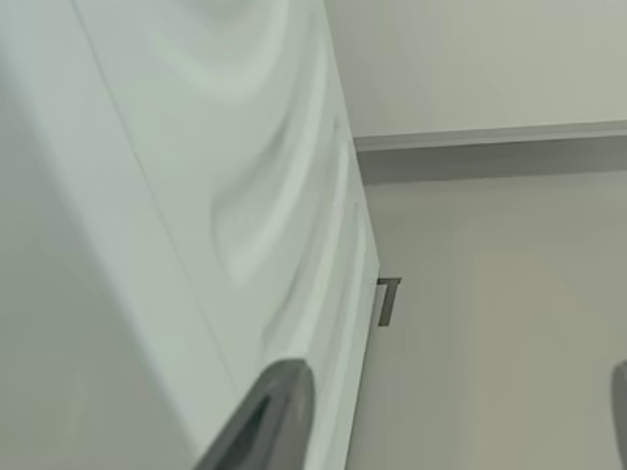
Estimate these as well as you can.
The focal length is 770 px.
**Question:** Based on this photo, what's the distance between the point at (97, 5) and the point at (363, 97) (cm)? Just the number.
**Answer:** 64.1

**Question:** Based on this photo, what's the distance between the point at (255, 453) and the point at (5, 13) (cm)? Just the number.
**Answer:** 22.9

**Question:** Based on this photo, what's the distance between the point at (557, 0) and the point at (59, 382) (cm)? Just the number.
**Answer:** 69.9

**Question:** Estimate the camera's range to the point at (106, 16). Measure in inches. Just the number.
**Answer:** 13.4

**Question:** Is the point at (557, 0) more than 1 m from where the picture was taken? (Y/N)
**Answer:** N

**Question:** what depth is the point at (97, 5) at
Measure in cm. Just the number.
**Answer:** 33.5

